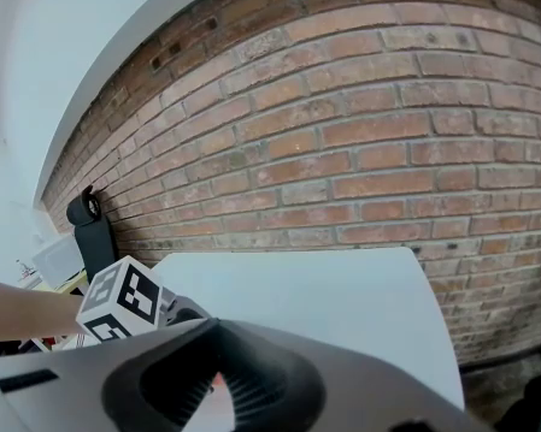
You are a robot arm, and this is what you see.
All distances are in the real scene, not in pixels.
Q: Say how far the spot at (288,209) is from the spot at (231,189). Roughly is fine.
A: 16cm.
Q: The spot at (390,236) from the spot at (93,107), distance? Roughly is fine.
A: 108cm.
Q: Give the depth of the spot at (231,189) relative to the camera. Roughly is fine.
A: 48cm.
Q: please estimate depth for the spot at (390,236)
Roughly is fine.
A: 42cm.
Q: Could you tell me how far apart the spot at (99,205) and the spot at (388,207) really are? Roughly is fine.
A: 110cm.
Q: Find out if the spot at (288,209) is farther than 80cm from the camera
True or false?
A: False.
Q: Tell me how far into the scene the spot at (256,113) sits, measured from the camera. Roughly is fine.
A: 39cm.
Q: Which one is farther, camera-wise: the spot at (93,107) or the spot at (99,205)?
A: The spot at (99,205).
